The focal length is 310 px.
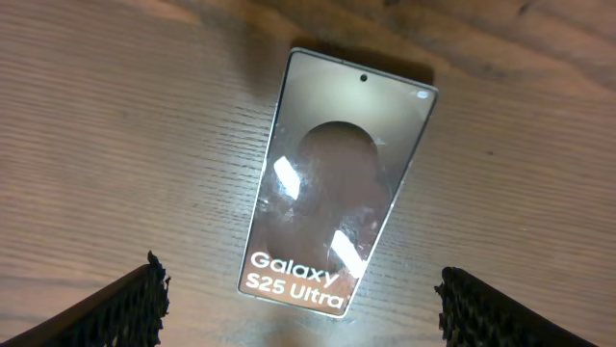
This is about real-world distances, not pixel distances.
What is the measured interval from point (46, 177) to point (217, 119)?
11.6cm

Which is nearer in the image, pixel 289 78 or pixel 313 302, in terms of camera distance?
pixel 289 78

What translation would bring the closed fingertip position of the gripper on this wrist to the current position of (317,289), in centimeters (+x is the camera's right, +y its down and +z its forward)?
(0.5, 4.2, 11.0)

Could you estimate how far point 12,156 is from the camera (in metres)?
0.18

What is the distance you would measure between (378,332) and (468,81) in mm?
185

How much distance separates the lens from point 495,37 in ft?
0.49

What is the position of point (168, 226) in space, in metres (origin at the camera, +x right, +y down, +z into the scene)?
(-0.091, 0.034, 0.201)

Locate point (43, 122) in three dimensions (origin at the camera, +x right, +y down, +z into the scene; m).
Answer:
(-0.151, -0.029, 0.175)

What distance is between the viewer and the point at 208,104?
6.61 inches

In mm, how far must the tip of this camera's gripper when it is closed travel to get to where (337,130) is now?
89

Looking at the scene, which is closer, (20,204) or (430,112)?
(430,112)

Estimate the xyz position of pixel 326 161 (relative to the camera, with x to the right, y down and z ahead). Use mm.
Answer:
(9, -7, 170)

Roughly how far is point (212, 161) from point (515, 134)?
17.0 centimetres

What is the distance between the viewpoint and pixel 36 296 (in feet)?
0.75

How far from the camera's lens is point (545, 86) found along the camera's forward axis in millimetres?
158

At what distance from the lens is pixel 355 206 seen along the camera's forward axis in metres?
0.18

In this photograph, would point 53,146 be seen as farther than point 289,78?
Yes

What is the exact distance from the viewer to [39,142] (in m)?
0.18

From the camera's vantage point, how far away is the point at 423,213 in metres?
0.19

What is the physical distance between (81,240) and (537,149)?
0.29 metres

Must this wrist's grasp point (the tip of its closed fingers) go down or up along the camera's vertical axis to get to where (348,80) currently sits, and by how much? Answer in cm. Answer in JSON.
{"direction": "up", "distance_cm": 7.9}

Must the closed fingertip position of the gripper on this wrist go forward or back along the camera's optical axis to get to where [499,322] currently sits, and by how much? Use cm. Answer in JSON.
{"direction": "back", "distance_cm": 2.7}

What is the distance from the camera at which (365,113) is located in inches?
6.16

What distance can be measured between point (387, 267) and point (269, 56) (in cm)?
15.0
